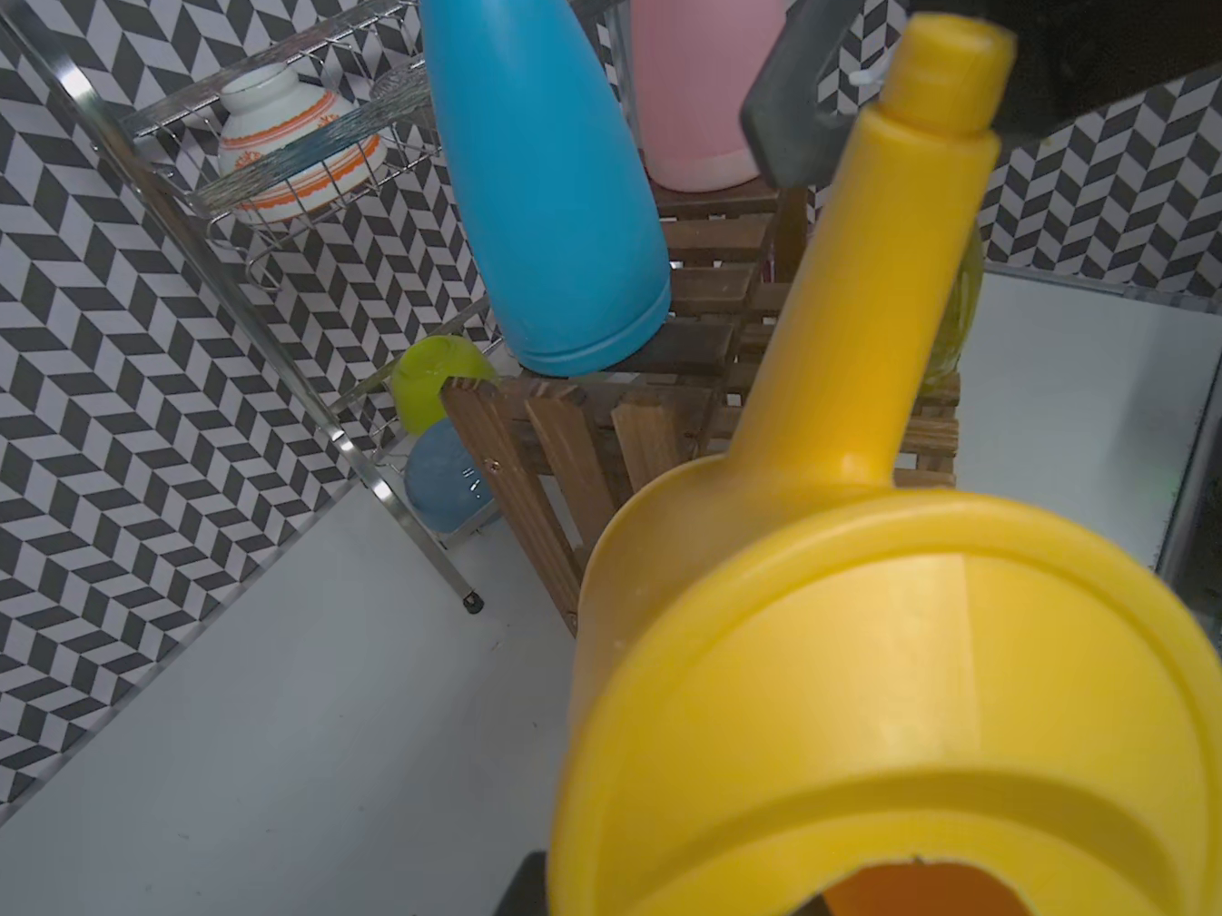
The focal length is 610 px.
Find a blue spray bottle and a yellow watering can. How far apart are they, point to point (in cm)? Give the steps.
Blue spray bottle: pixel (553, 192), depth: about 23.0 cm
Yellow watering can: pixel (904, 706), depth: about 7.0 cm
Offset across the image: about 14.6 cm
Depth offset = 23.0 - 7.0 = 16.0 cm
Distance = sqrt(offset across the image^2 + depth offset^2) = sqrt(14.6^2 + 16.0^2) = 21.7 cm
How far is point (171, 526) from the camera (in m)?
0.588
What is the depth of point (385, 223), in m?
0.647
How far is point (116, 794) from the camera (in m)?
0.511
